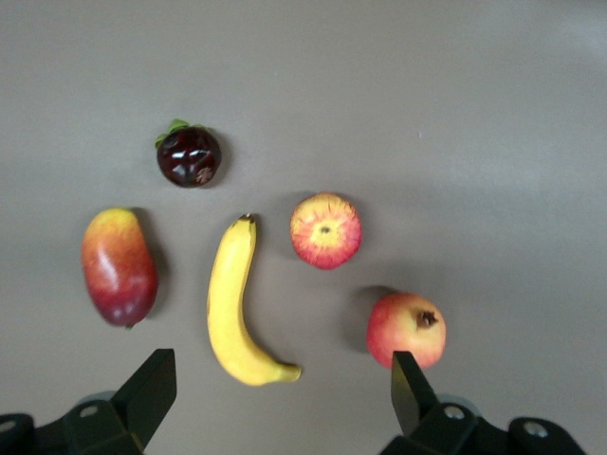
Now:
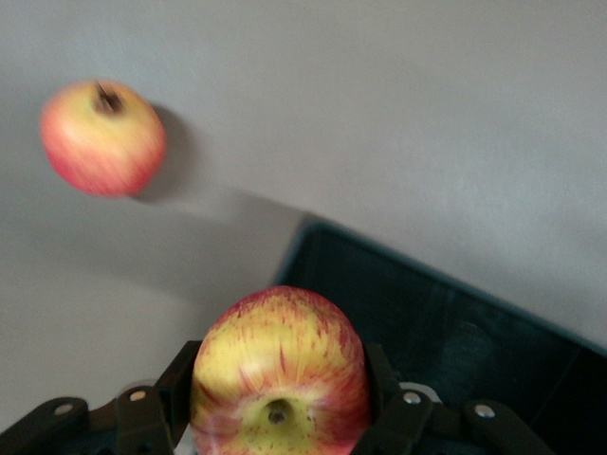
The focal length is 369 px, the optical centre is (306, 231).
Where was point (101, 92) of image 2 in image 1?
[419, 313]
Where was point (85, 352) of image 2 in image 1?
out of view
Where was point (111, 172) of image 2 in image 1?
[431, 360]
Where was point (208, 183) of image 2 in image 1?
[456, 330]
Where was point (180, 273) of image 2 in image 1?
[447, 398]
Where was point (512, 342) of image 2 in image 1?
out of view
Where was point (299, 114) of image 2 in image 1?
[511, 266]
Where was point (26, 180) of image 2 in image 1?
[328, 362]
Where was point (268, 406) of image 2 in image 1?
out of view
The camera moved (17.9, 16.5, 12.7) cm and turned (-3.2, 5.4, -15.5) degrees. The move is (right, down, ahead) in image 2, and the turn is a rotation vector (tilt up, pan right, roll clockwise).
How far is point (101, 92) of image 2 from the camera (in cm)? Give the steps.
Same point in image 1: (419, 313)
Lens distortion: small
Without the rotation = (419, 313) rotated by (3.2, -5.4, 15.5) degrees = (359, 312)
Parallax in x = 359 - 101 = 258 px
Pixels from centre = 359 - 306 = 53 px
Depth = (focal length * move right - pixels from centre * move ahead) / parallax = (369 * 17.9 - 53 * 12.7) / 258 = (6605.1 - 673.1) / 258 = 5932 / 258 = 23.0 cm
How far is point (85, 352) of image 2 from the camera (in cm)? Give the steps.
Same point in image 1: out of view, so can't triangulate
Depth by eye: about 33.2 cm
